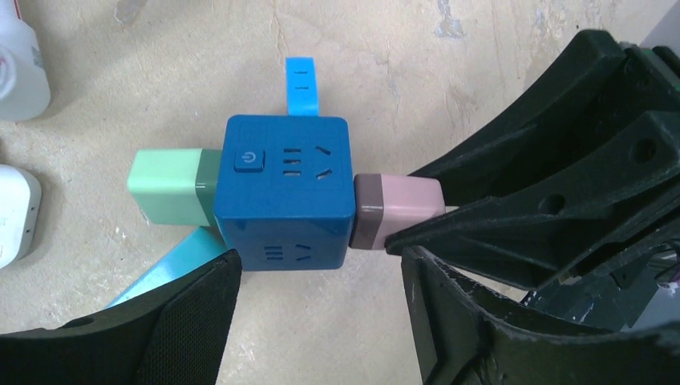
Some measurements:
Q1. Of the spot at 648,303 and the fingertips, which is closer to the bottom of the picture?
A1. The spot at 648,303

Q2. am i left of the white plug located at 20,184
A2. No

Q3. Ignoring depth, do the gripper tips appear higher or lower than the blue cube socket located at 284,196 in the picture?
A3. Lower

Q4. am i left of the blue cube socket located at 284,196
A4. No

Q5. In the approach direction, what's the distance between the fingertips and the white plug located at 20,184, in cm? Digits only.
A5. 4.4

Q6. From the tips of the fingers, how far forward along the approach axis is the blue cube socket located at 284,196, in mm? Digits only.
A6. 15

